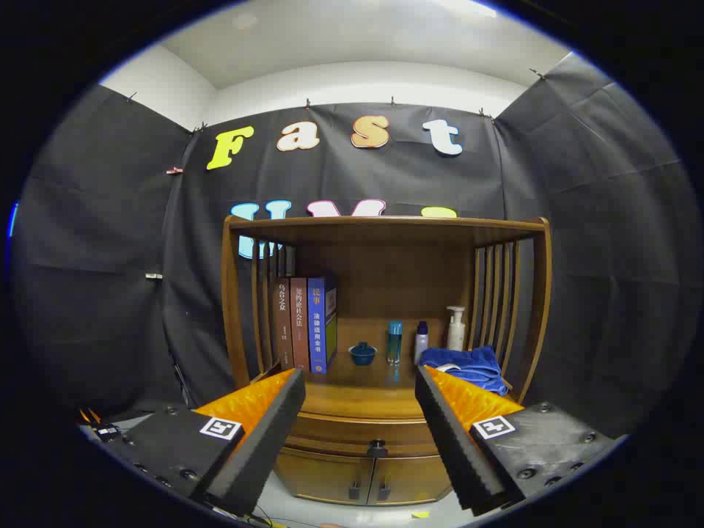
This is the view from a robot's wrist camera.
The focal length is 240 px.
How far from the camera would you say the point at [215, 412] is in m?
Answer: 0.072 metres
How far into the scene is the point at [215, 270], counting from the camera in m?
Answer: 1.164 metres
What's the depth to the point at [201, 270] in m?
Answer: 1.167 metres
